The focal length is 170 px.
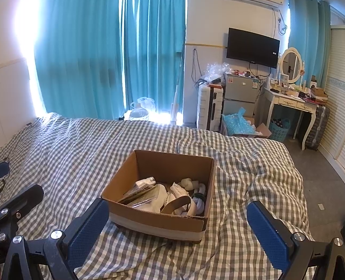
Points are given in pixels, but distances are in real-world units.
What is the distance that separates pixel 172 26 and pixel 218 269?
2.45 metres

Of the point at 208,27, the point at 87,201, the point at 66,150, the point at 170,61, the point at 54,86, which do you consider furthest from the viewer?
the point at 170,61

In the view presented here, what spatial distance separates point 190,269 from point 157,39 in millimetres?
2394

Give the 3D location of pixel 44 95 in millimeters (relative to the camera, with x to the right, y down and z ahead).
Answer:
(-1031, -381, 998)

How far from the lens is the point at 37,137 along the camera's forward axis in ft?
2.05

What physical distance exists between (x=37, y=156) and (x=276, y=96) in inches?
85.94

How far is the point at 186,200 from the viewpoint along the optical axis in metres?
0.36

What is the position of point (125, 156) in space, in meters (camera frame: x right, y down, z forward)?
(-0.160, 0.055, 0.552)

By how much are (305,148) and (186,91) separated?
194.6 centimetres

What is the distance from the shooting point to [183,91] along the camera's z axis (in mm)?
2259

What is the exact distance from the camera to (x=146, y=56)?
7.037 ft

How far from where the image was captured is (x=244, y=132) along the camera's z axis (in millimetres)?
1485

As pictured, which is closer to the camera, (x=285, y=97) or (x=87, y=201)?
(x=87, y=201)

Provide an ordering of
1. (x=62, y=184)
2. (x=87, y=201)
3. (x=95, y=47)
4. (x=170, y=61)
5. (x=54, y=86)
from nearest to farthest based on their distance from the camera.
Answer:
(x=87, y=201) → (x=62, y=184) → (x=54, y=86) → (x=95, y=47) → (x=170, y=61)

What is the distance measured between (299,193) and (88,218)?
555 mm

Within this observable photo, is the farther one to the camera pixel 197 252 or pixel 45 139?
pixel 45 139

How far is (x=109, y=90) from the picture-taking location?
1.99 metres

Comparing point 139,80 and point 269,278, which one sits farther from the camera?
point 139,80

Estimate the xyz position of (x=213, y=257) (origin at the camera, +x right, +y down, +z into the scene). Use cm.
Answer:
(8.2, 23.8, 26.6)

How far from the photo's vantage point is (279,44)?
1.60 m

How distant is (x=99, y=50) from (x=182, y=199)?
1938mm

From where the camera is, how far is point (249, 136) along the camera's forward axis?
58.03 inches

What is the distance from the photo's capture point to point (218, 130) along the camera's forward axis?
2.02 metres
